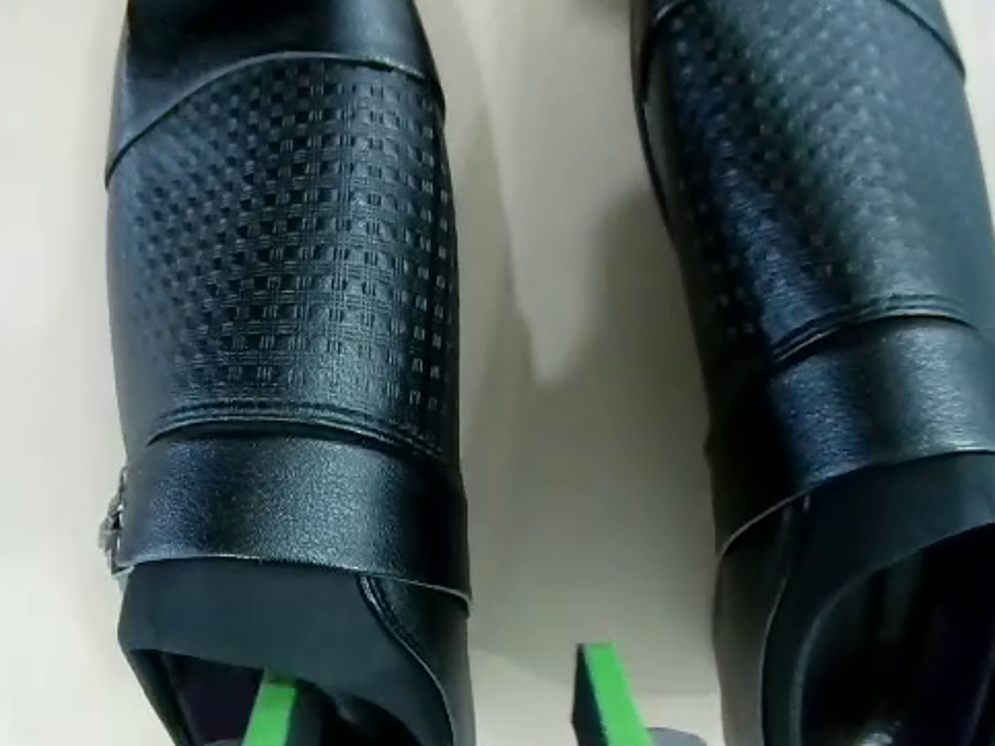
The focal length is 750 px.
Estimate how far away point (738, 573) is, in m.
0.13
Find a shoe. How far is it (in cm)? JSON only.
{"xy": [285, 530], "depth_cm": 12.5}
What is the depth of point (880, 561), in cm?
10.0
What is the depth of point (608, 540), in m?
0.21
